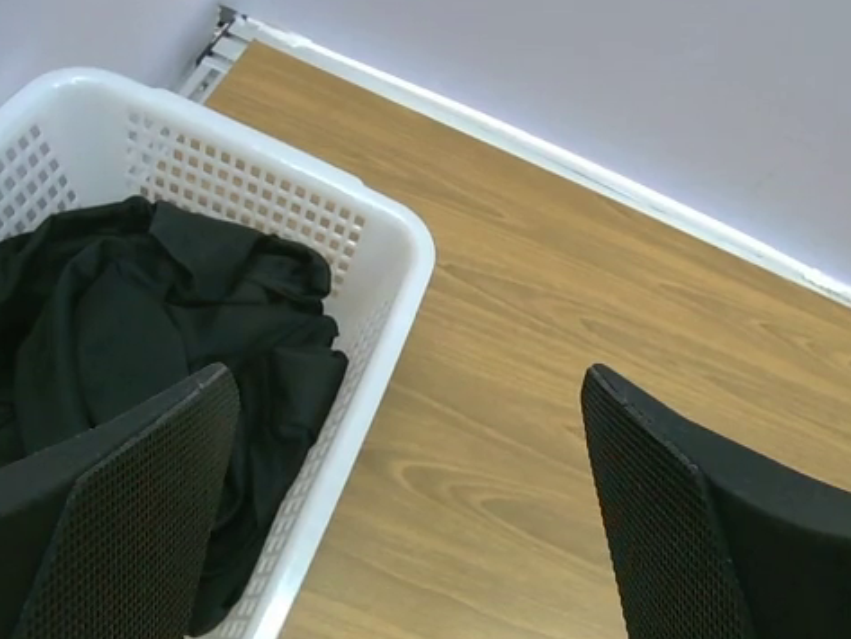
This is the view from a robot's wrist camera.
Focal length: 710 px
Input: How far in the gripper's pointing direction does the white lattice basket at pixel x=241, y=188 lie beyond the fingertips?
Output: 0.263 meters.
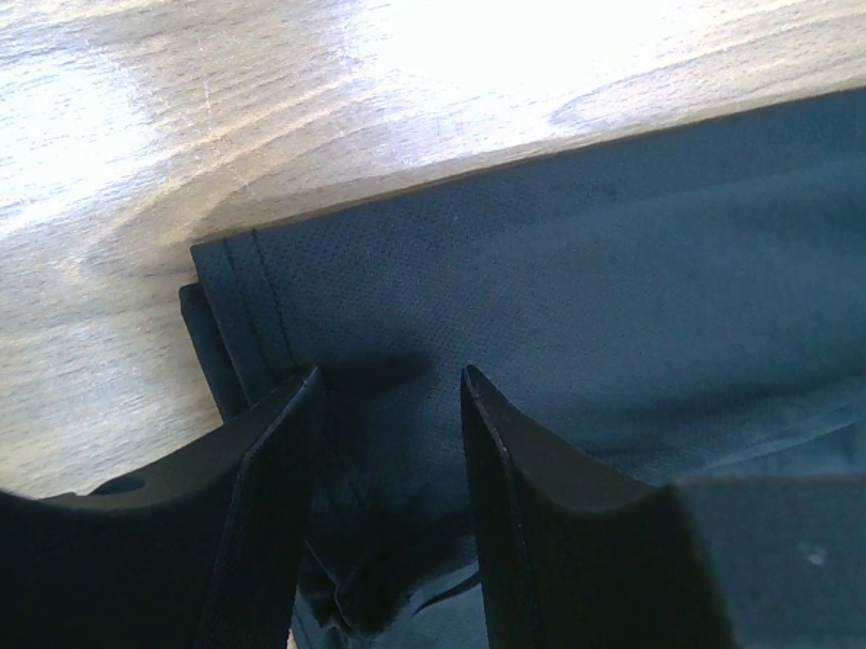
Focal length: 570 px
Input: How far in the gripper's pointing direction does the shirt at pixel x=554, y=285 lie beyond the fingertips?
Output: 0.029 meters.
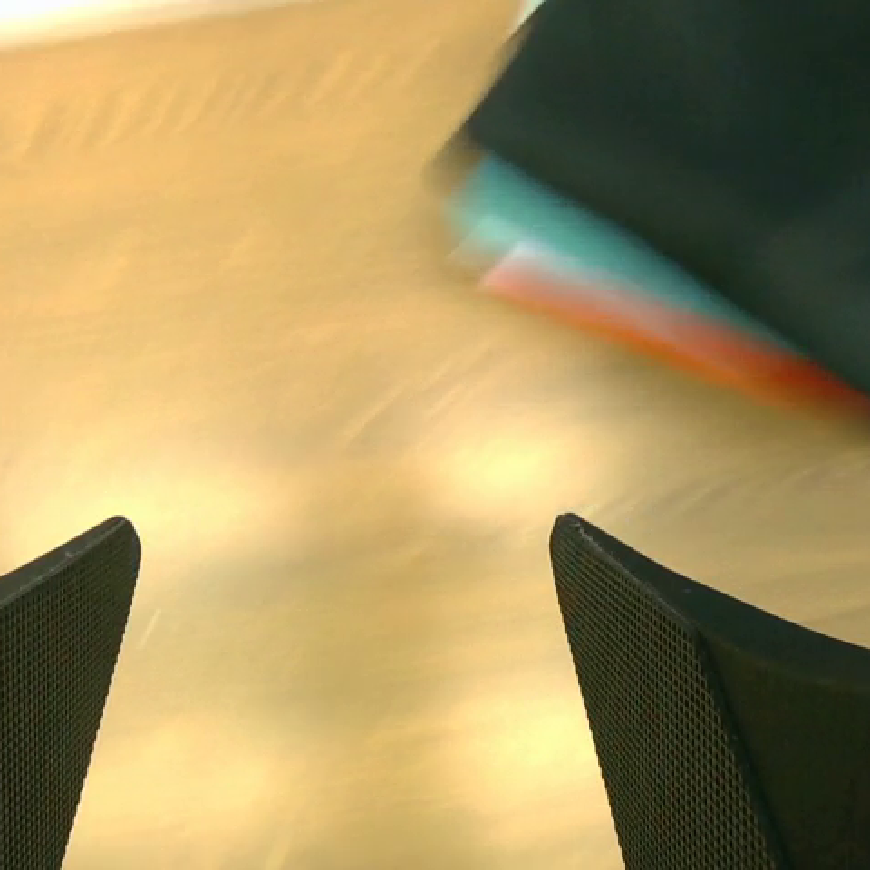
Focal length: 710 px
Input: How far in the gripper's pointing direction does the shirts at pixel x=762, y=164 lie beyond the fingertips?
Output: 0.162 meters.
